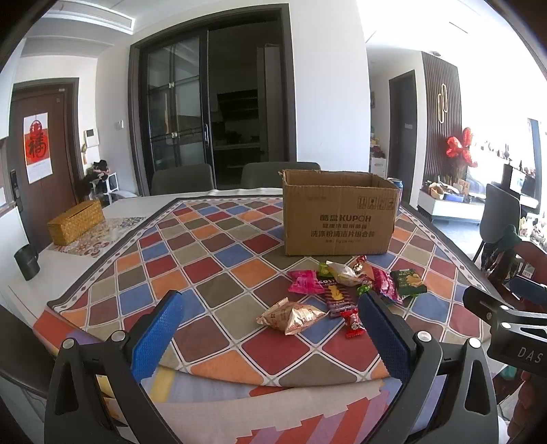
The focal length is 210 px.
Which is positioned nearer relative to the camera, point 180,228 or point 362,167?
point 180,228

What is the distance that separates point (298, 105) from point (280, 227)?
4.108ft

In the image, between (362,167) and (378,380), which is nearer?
(378,380)

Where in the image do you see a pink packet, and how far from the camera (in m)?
(304,281), 0.324 m

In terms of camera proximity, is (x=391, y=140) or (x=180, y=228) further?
(x=391, y=140)

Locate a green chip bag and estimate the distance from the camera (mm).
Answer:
[407,281], 288 mm

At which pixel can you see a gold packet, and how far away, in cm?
(290, 315), 24.7 cm

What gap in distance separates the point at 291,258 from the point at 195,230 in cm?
29.8

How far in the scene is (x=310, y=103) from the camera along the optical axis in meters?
1.35

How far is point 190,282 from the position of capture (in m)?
0.37

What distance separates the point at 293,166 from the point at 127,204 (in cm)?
85.5

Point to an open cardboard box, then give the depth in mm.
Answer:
(338,215), 381 mm

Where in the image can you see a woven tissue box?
(76,222)

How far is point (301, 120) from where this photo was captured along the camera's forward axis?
141.6 centimetres

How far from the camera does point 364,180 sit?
1.582 ft

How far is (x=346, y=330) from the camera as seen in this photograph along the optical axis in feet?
0.85

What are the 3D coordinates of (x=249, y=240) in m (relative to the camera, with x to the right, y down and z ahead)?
(-0.052, 0.020, 0.504)

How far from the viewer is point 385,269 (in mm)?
371

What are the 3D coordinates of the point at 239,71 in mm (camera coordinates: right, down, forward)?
(-480, -2446, 2493)

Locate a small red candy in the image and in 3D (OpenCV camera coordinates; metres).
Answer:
(352, 324), at (0.113, 0.126, 0.253)

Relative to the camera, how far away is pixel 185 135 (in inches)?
65.72

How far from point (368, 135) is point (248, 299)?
63.37 inches

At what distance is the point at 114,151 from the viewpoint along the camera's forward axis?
162.4 centimetres
